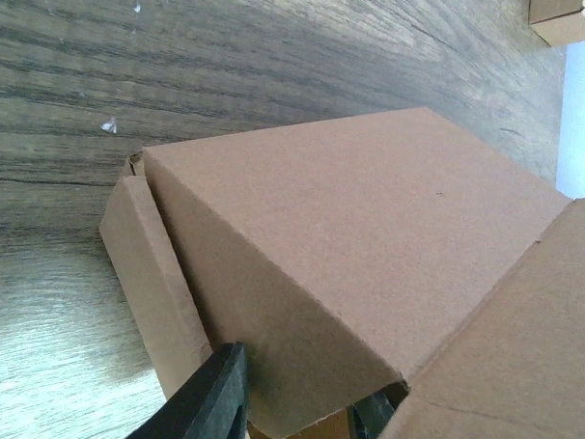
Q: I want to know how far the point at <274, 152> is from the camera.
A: about 0.119 metres
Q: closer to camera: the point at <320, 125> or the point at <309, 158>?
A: the point at <309, 158>
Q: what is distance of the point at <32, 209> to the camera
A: about 0.127 metres
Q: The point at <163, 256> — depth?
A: about 0.102 metres
